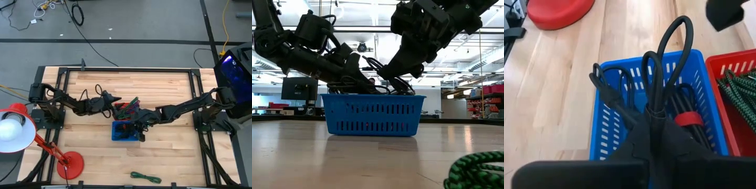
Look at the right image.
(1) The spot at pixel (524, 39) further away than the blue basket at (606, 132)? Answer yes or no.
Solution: Yes
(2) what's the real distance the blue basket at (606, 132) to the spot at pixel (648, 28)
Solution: Approximately 0.199 metres
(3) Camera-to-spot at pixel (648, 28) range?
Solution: Approximately 0.291 metres
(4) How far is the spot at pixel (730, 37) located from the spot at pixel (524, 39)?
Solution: Approximately 0.384 metres
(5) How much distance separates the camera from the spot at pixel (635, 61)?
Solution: Approximately 0.191 metres
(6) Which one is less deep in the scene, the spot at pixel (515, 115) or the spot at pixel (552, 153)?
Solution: The spot at pixel (552, 153)
